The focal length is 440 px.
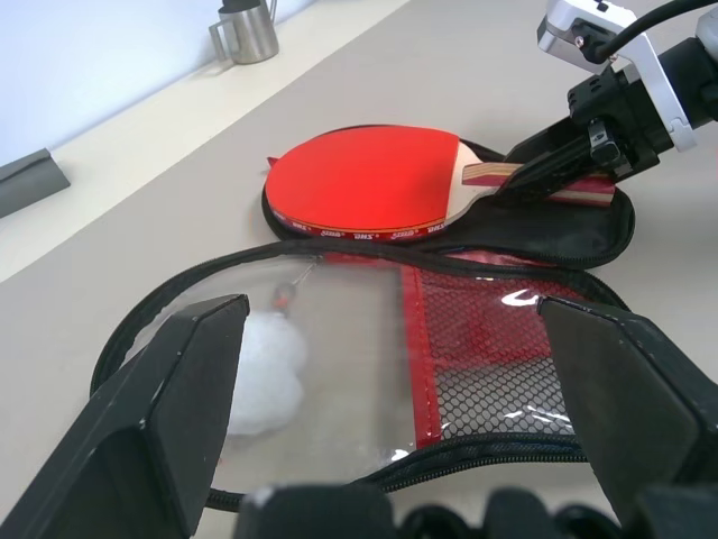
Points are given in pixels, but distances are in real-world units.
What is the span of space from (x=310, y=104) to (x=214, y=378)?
1.481ft

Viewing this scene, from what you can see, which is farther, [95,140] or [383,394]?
[95,140]

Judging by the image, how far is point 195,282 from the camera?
282mm

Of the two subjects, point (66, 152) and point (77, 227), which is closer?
point (77, 227)

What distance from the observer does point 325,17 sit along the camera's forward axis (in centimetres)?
73.0

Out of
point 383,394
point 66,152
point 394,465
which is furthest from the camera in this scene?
point 66,152

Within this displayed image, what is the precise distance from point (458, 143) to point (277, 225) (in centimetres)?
15.7

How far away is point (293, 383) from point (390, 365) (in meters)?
0.052

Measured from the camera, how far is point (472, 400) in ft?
0.620

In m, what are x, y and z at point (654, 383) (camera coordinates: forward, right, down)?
(0.065, 0.045, 0.016)

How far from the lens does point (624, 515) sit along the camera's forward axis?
0.069 m

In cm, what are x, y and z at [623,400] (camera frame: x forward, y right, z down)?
(7.1, 4.4, 2.1)

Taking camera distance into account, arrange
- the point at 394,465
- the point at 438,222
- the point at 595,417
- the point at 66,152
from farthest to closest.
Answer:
1. the point at 66,152
2. the point at 438,222
3. the point at 394,465
4. the point at 595,417

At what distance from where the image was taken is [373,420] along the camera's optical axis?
0.213 m

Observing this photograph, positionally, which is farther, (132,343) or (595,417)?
(132,343)

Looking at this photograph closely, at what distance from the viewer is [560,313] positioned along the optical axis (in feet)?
0.312

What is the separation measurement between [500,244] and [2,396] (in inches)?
12.38

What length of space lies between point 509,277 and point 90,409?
0.717 feet

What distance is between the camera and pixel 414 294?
0.241 metres

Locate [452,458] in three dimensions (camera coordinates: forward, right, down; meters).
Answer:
(0.165, 0.036, 0.070)

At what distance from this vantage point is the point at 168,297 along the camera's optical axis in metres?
0.264

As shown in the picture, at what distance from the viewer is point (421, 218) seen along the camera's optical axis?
28.9cm

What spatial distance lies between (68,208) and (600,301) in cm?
46.7
